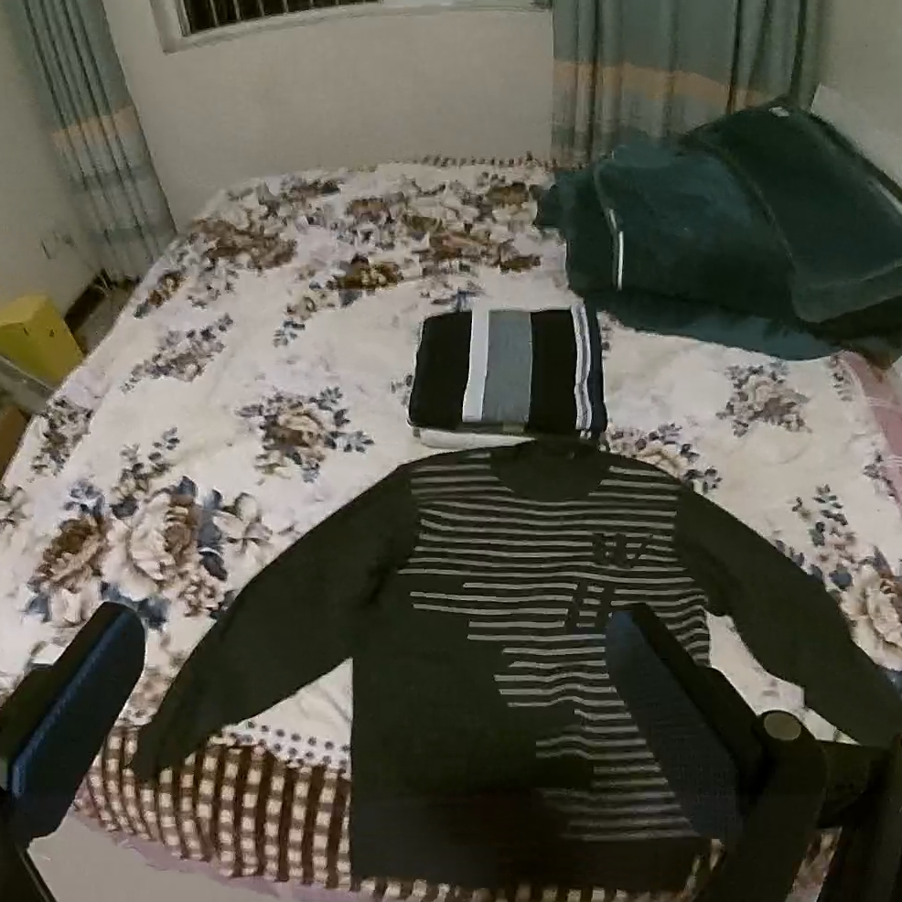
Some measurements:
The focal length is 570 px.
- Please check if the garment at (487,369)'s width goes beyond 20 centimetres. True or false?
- true
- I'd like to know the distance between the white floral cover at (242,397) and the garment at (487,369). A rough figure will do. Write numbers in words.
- forty-five centimetres
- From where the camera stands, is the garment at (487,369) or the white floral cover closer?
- the garment
